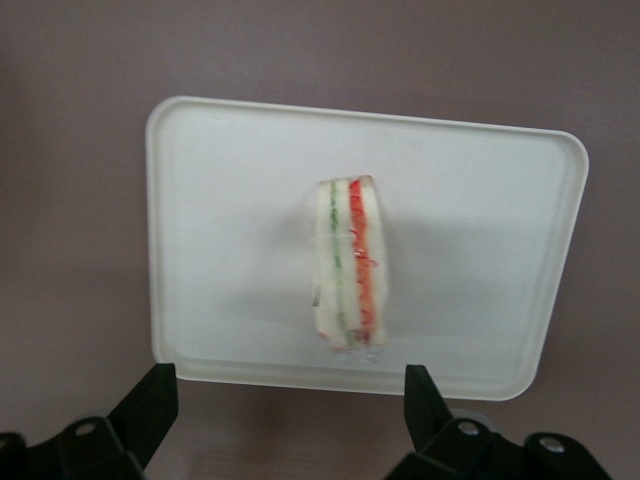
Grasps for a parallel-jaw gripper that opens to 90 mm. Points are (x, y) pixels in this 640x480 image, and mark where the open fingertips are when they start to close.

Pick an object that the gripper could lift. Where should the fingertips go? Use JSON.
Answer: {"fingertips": [[305, 268], [396, 267]]}

